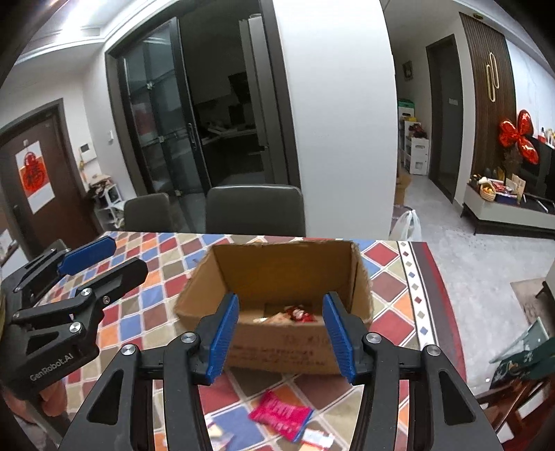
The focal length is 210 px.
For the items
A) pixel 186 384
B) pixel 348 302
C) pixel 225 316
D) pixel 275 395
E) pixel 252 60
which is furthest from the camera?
pixel 252 60

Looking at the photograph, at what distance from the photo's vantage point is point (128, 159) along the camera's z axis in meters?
1.474

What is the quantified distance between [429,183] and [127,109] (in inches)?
146.02

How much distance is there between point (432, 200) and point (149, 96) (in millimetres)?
3052

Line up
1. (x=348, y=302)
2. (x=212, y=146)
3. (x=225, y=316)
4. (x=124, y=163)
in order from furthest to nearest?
(x=212, y=146)
(x=124, y=163)
(x=348, y=302)
(x=225, y=316)

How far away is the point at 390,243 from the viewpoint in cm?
49.9

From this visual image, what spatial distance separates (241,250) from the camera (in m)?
0.334

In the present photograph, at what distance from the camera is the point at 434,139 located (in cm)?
221.5

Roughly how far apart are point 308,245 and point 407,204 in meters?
2.251

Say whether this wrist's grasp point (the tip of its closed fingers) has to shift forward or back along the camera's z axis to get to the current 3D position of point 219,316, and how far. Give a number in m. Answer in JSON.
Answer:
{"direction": "back", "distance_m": 0.041}

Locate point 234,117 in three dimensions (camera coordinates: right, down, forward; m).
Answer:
(-0.754, -1.989, 3.024)

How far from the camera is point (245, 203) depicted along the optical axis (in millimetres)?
677

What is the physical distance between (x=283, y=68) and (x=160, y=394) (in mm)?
1358

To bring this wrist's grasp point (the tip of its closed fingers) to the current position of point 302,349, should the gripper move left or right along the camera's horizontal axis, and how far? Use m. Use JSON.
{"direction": "right", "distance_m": 0.024}

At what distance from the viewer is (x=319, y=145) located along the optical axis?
3.636 ft

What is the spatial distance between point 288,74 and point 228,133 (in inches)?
94.15

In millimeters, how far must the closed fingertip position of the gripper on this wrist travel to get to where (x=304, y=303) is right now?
263

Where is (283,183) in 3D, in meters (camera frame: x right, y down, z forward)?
(0.021, -0.387, 1.459)

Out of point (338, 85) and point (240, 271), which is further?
point (338, 85)

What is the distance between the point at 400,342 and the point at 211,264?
34.0 cm

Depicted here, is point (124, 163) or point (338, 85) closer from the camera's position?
point (338, 85)

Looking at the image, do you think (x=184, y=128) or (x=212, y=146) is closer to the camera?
(x=184, y=128)

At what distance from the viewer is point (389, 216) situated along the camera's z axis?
1257 mm

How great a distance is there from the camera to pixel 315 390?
0.253 meters

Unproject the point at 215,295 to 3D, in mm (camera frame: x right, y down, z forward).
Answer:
(-109, 93, 336)

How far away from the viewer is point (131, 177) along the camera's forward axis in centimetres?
156.4

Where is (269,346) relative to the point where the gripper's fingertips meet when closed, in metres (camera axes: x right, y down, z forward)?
(-0.015, 0.087, 0.096)
